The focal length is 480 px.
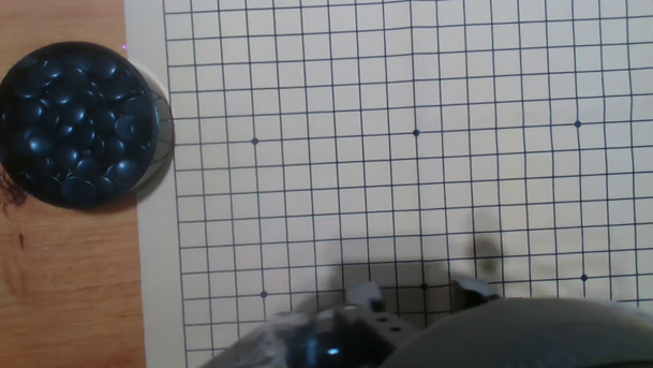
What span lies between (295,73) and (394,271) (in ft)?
0.639

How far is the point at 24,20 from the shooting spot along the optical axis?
0.426m

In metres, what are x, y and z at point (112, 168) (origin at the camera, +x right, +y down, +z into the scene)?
(-0.170, -0.012, 0.390)

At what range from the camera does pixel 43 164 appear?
39.3 cm

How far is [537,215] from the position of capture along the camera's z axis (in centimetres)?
42.6

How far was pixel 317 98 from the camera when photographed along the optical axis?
0.425 m

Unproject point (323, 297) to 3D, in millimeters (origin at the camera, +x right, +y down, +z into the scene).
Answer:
(-3, 100, 429)

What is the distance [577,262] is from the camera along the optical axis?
0.427 meters

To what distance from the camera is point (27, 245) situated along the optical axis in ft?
1.415

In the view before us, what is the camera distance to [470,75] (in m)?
0.423

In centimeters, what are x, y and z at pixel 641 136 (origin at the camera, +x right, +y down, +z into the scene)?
(27.6, -4.1, 42.4)

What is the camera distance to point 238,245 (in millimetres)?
429

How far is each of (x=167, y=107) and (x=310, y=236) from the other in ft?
0.542

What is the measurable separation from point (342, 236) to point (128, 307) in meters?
0.199

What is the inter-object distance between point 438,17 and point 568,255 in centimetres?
23.8

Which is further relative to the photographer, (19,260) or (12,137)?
(19,260)

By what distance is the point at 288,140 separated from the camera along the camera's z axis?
426 mm

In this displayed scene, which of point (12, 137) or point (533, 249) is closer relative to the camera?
point (12, 137)

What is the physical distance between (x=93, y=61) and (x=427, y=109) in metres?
0.277

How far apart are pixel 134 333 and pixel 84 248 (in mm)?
87
